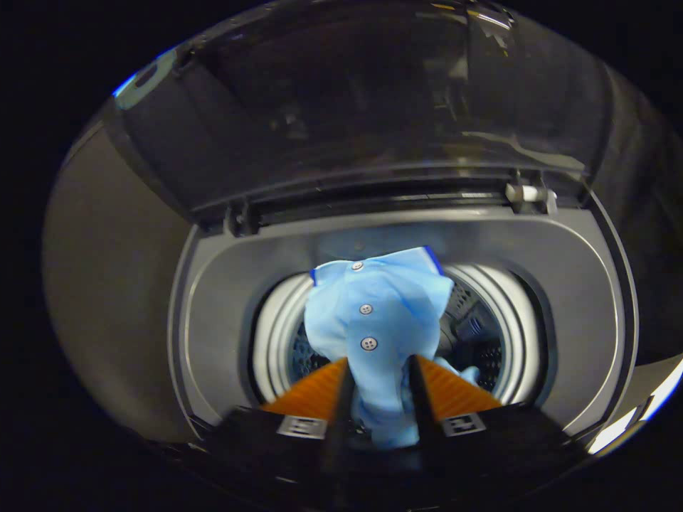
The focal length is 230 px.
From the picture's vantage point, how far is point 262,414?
0.07 metres

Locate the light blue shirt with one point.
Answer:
(378,321)

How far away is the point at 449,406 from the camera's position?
0.07 m

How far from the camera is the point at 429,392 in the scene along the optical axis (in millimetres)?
86

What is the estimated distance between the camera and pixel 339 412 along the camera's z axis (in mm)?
82

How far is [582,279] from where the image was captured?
90 millimetres

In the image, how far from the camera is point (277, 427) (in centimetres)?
5.8

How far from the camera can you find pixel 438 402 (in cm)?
7.6

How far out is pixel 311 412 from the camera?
0.08 metres
